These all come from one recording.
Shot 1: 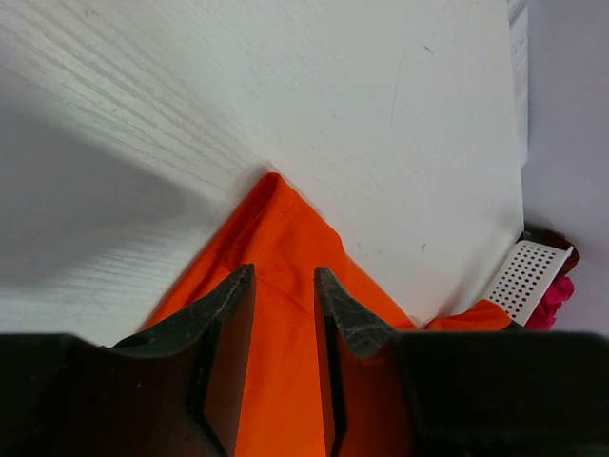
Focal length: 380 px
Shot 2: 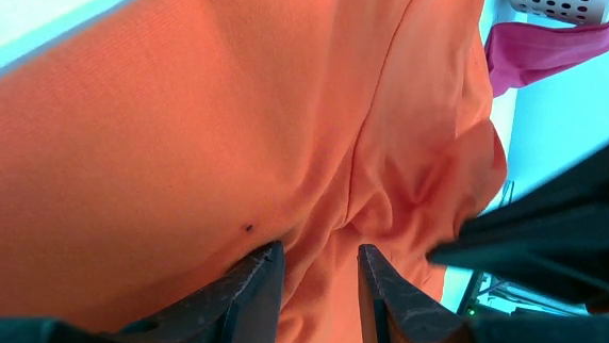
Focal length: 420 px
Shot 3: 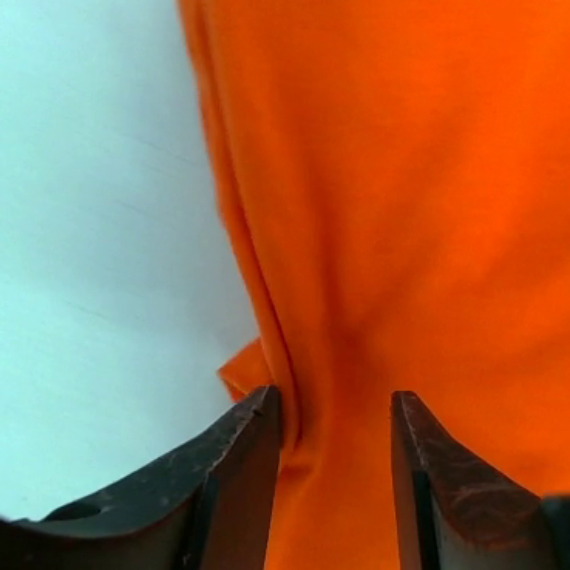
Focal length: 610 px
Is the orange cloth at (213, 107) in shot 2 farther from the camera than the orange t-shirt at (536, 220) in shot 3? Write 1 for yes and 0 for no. 0
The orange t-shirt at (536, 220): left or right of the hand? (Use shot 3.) right
